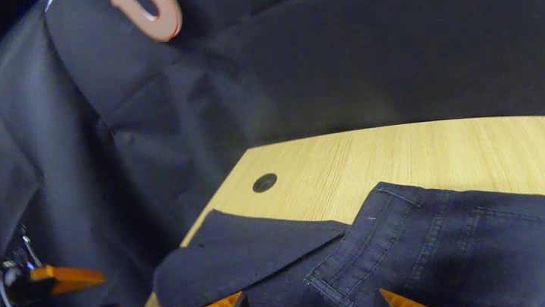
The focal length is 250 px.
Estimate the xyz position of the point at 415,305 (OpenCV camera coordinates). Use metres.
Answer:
(0.077, 0.092, 0.091)

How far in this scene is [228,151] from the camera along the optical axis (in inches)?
23.77

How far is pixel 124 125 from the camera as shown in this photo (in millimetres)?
549

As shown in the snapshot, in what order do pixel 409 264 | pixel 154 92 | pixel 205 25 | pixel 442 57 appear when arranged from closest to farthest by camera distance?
pixel 409 264 → pixel 442 57 → pixel 205 25 → pixel 154 92

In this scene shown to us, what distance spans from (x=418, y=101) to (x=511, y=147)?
0.612 ft

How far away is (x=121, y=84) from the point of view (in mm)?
501

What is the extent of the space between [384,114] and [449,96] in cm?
13.1

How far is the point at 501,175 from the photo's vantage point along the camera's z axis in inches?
9.06

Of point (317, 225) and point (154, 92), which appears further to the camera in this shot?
point (154, 92)

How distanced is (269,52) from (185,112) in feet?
0.843

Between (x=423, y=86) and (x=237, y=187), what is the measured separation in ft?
1.400

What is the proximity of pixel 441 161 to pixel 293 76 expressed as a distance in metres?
0.296

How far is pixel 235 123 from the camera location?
0.566m

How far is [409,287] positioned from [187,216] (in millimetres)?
622

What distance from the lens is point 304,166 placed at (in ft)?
1.520

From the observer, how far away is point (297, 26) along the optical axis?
33.7 cm

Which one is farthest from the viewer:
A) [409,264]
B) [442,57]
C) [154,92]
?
[154,92]

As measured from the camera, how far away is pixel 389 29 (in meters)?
0.286

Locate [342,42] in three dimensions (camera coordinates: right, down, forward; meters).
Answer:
(0.100, -0.201, 0.334)

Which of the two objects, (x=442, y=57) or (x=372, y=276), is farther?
(x=442, y=57)

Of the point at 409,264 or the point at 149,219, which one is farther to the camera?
the point at 149,219

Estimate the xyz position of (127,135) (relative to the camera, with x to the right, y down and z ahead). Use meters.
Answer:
(-0.380, -0.069, 0.560)

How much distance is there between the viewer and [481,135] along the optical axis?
0.302 meters
